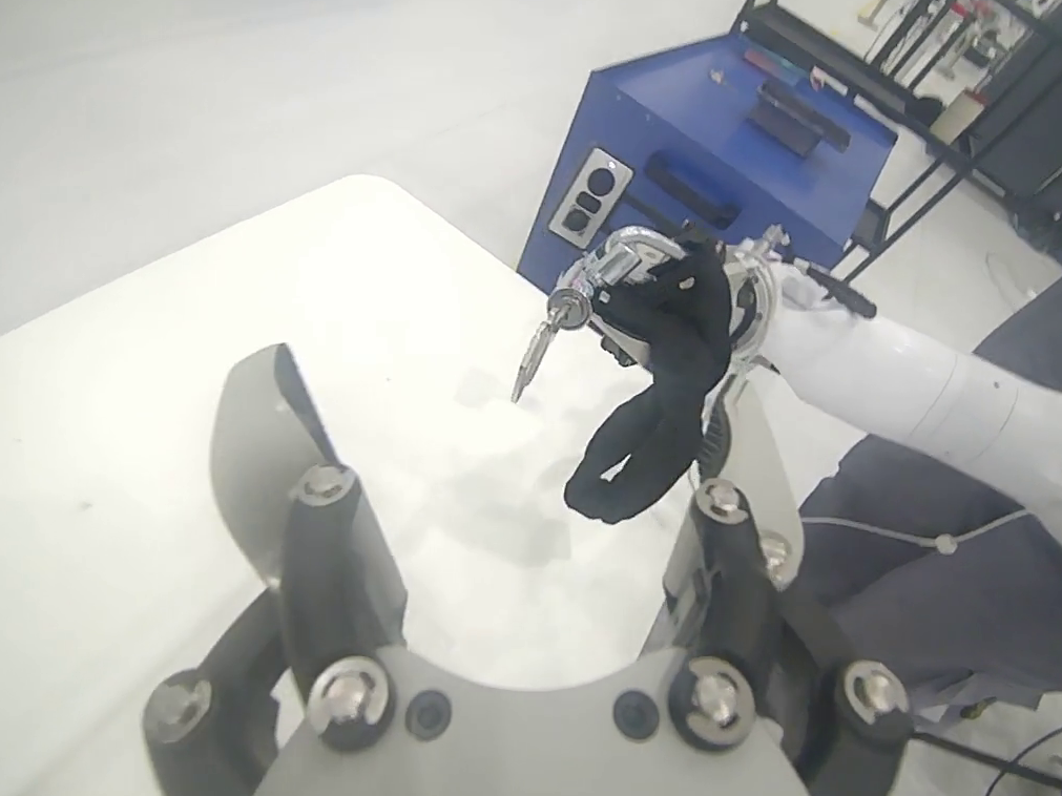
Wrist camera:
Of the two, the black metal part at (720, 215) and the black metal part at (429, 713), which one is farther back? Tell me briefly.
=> Looks like the black metal part at (720, 215).
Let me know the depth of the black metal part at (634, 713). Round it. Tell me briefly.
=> Roughly 6 cm.
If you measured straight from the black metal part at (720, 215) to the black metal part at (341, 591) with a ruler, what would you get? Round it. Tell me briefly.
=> 67 cm
